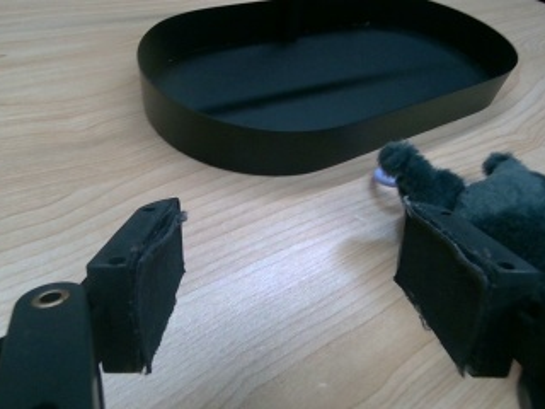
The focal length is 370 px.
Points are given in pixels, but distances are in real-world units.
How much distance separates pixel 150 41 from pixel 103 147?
83 mm

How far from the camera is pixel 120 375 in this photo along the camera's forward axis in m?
0.124

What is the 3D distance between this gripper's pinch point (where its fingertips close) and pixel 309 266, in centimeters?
5.7

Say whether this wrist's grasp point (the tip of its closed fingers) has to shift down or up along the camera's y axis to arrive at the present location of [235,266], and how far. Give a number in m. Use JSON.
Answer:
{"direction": "down", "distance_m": 0.019}

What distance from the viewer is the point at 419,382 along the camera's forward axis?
0.137 m

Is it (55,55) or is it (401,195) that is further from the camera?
(55,55)

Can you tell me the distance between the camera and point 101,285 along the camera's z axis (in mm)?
65

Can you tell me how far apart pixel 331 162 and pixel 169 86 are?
12.1 cm

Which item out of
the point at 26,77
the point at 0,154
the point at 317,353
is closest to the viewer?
the point at 317,353

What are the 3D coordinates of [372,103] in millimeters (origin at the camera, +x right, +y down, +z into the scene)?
(70, -72, 265)

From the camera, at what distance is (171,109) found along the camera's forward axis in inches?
7.48

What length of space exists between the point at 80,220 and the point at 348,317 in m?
0.125

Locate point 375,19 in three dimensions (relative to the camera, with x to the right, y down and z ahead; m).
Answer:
(0.099, -0.179, 0.361)

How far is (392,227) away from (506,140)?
0.441 feet

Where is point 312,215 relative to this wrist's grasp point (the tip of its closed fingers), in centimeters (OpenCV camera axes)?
(1.5, -0.2, 7.3)

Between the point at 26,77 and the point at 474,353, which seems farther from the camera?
the point at 26,77

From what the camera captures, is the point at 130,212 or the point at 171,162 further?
the point at 171,162

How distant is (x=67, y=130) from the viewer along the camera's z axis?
0.206m

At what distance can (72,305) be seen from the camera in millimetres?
60

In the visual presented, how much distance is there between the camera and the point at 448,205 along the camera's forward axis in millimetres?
152

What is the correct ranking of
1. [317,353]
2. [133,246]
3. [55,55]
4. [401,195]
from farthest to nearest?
[55,55] > [401,195] > [317,353] > [133,246]

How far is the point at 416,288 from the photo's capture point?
9.4 cm

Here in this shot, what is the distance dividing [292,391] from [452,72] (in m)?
0.294

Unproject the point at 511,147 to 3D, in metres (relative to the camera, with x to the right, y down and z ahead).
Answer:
(0.160, -0.038, 0.254)

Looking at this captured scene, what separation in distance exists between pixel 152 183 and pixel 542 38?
449 mm

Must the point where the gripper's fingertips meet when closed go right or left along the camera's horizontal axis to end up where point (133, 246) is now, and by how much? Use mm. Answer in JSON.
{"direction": "left", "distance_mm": 32}

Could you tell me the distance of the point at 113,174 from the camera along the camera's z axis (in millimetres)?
188
